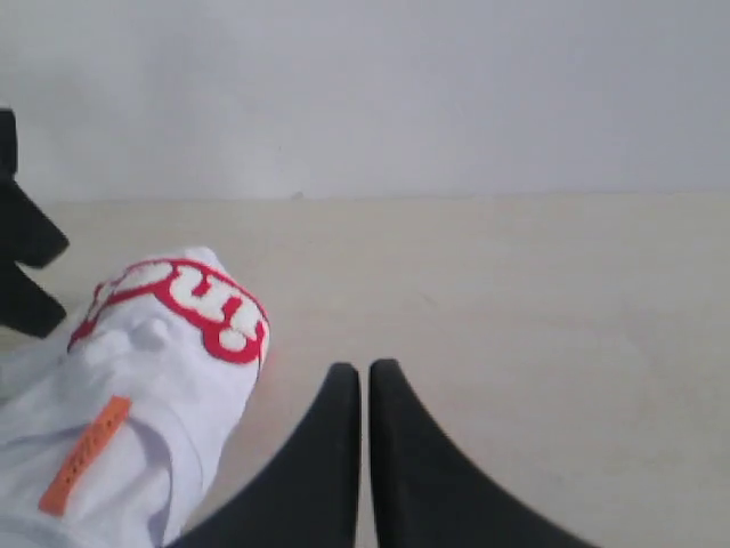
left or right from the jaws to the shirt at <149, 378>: Left.
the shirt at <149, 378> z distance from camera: 13.1 inches.
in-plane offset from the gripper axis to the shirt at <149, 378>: Left 4.9 inches, down 4.4 inches.
